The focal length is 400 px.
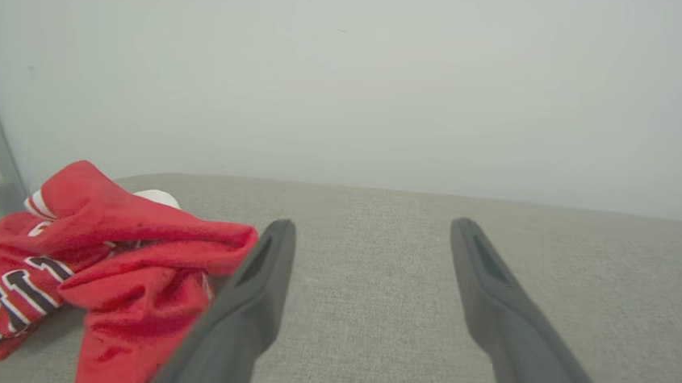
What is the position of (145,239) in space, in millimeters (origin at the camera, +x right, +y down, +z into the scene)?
(-122, 31, 260)

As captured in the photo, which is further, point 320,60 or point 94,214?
point 320,60

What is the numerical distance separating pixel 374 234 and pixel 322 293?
96 mm

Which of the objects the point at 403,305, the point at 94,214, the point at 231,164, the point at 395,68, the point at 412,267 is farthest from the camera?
the point at 231,164

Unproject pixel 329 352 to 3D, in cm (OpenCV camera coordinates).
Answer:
(-0.7, 10.2, 24.7)

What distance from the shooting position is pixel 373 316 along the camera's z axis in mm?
273

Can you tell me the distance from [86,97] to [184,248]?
558 mm

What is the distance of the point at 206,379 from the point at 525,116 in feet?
1.923

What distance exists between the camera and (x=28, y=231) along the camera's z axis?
280 mm

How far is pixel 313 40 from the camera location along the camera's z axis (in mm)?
569

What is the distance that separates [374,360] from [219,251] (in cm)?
12.1

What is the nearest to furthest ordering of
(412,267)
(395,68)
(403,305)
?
(403,305), (412,267), (395,68)

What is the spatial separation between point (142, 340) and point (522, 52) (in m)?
0.540

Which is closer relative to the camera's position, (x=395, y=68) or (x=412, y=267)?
(x=412, y=267)

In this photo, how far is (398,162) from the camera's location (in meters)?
0.620

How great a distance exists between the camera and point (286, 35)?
574mm

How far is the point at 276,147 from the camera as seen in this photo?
652 millimetres

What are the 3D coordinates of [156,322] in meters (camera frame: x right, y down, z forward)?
(-0.100, 0.072, 0.223)

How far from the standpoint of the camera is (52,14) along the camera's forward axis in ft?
2.059

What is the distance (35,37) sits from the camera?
650 millimetres

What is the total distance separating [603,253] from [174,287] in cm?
36.0

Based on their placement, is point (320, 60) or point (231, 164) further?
point (231, 164)

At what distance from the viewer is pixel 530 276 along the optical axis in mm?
309
